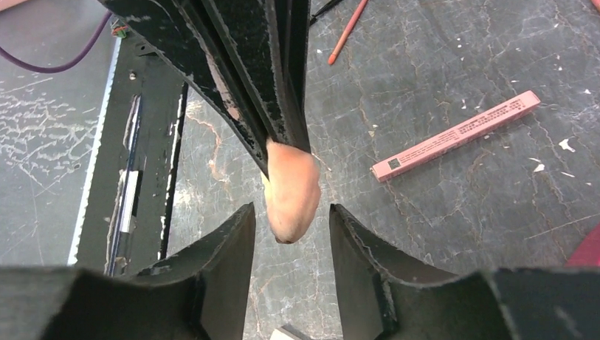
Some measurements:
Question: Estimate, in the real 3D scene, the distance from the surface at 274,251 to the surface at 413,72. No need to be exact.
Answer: 0.21 m.

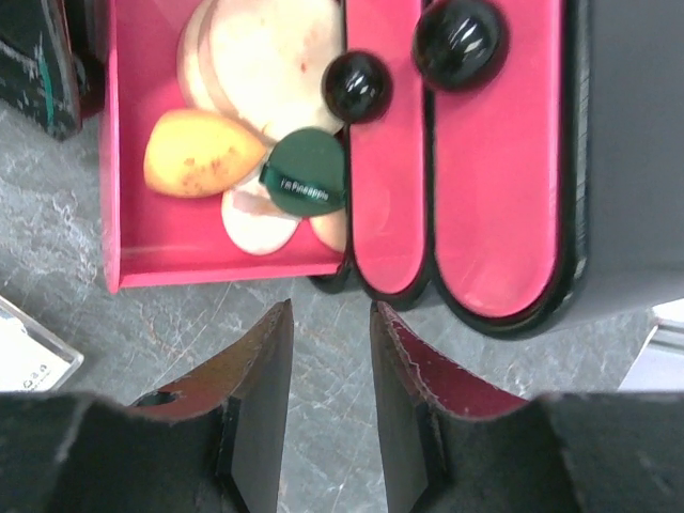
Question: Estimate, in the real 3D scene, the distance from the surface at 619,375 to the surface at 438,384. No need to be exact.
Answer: 0.54 m.

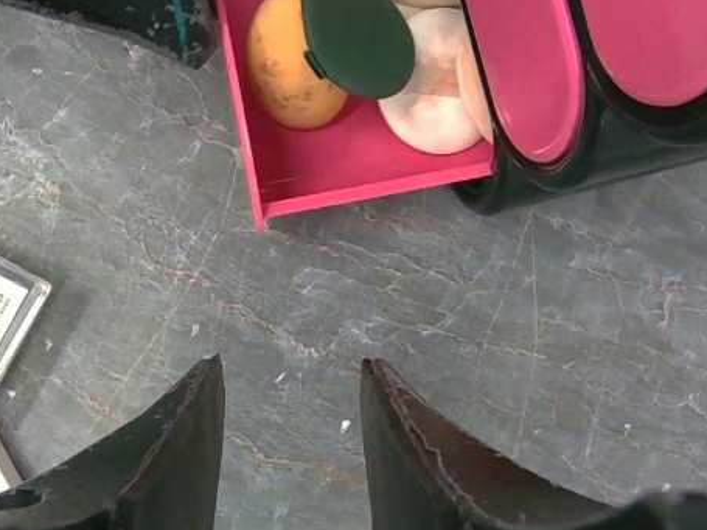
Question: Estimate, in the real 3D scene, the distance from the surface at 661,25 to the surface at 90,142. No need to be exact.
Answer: 0.20 m.

